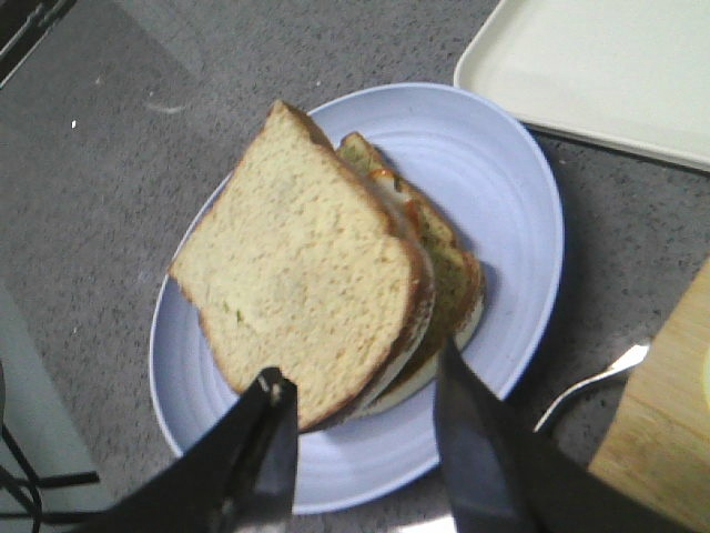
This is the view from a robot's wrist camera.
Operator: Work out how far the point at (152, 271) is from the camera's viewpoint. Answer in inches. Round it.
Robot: 15
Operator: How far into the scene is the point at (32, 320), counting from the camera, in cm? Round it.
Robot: 41
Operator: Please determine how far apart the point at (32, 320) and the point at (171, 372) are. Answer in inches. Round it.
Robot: 7
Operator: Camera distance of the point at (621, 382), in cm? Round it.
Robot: 20
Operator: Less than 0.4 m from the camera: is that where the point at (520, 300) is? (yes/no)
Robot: yes
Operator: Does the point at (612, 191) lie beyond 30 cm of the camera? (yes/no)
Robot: no
